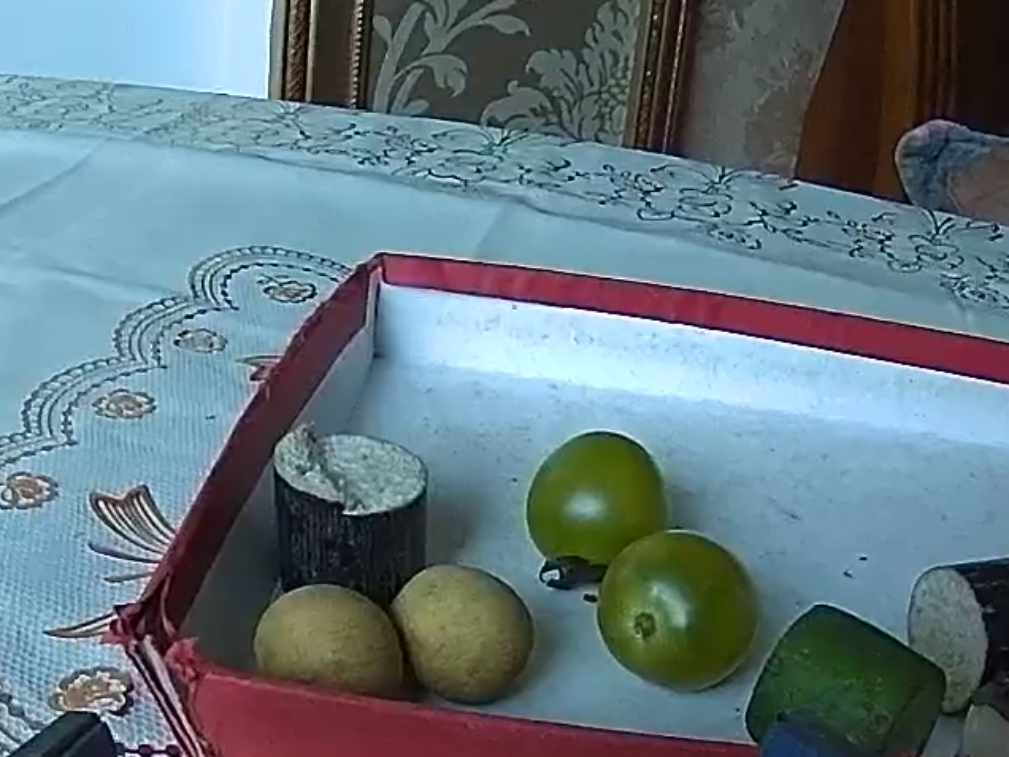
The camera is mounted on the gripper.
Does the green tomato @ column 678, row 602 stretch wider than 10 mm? Yes.
